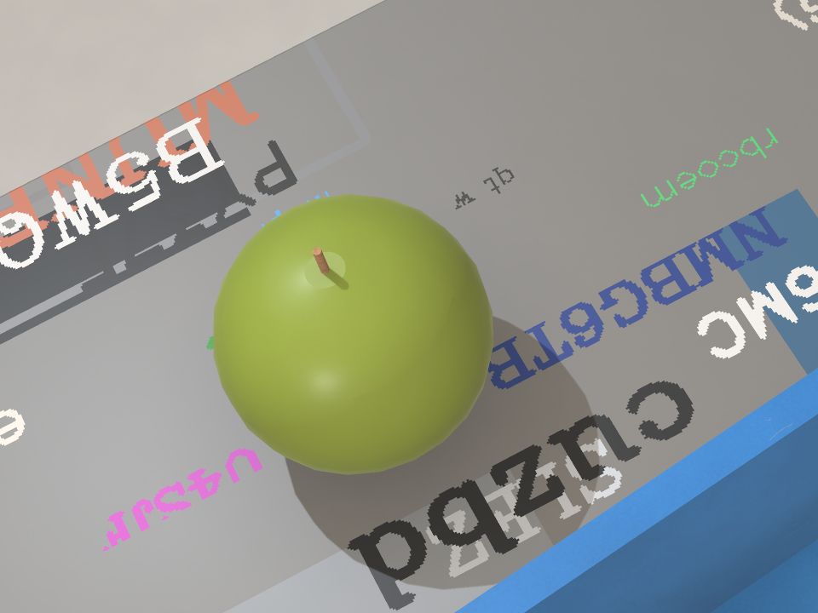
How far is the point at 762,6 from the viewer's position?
2.537ft

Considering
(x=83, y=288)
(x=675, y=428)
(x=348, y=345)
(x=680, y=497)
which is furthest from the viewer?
(x=83, y=288)

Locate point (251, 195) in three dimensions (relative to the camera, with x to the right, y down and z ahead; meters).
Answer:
(-0.049, -0.035, 0.775)

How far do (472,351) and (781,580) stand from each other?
105mm

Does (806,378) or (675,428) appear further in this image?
(675,428)

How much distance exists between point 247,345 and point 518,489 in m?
0.093

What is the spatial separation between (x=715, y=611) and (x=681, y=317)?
9.4cm

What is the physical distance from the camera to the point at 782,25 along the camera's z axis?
76.8 centimetres

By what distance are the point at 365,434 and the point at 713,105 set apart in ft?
0.549

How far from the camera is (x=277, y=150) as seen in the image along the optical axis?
0.782 meters

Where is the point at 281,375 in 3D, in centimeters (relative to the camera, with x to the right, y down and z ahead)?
(-3.4, 1.9, 66.8)

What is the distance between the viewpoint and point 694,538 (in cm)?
63.3

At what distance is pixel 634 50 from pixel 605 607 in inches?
8.37

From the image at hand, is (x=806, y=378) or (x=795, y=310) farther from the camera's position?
(x=795, y=310)

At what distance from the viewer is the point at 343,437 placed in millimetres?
673

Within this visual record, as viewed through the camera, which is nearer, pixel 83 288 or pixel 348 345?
pixel 348 345

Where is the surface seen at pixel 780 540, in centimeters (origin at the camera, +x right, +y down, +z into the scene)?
(10.0, 6.3, 66.5)

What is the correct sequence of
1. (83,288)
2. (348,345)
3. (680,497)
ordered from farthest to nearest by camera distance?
(83,288) → (348,345) → (680,497)

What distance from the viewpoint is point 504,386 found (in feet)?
2.378

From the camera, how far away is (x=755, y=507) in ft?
2.100

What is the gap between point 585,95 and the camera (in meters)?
0.770

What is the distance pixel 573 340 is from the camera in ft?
2.388

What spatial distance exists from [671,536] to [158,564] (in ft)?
0.554
